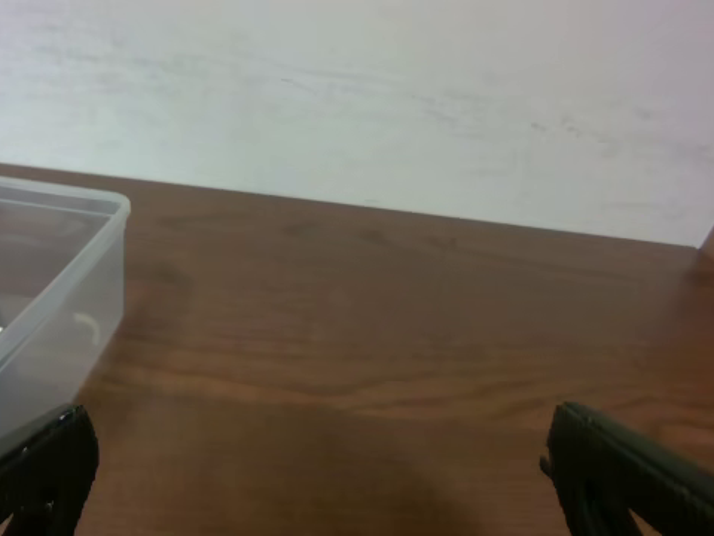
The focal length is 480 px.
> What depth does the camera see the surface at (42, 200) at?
I'd say 317 mm.
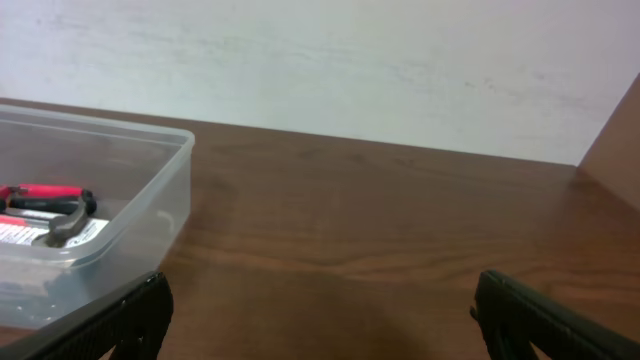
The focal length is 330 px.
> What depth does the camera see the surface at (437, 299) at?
I'd say 315 mm.
